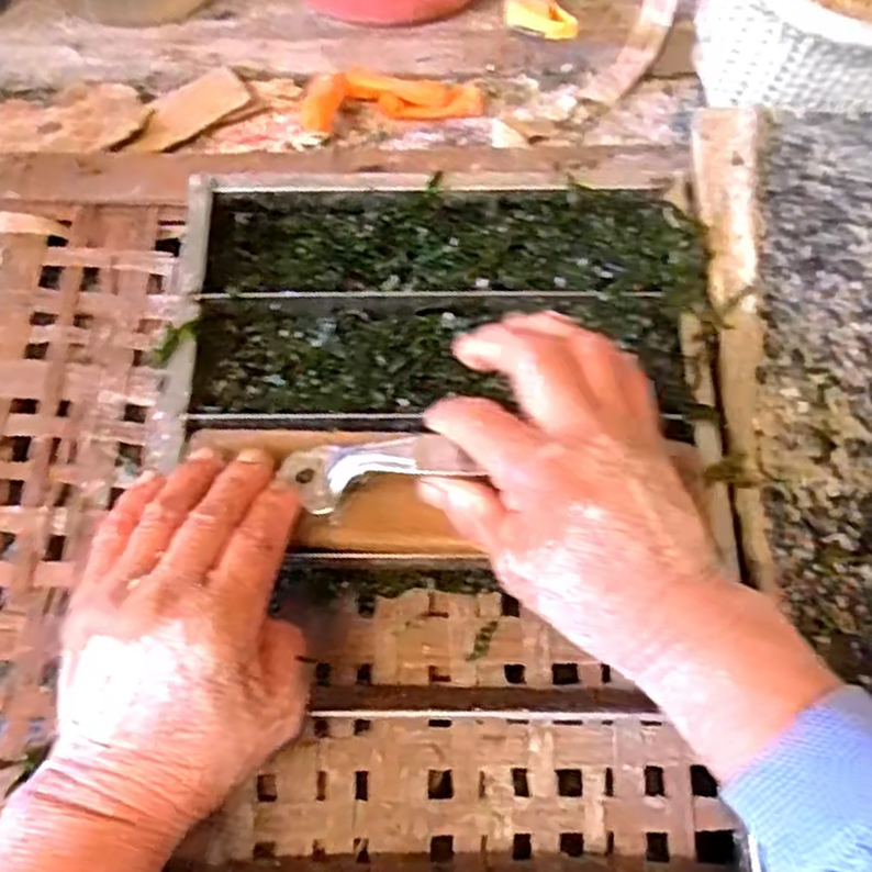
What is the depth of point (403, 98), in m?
0.49
